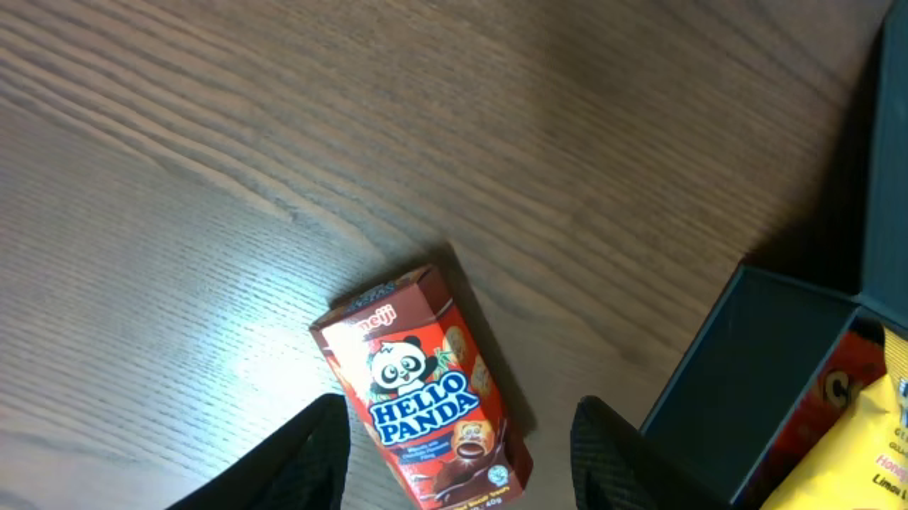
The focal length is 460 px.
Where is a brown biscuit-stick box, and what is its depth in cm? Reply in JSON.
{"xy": [392, 337], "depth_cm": 24.2}
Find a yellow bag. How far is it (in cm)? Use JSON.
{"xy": [849, 475], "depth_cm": 22.6}
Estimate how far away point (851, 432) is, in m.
0.229
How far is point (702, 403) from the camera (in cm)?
27.2
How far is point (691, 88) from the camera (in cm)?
26.8
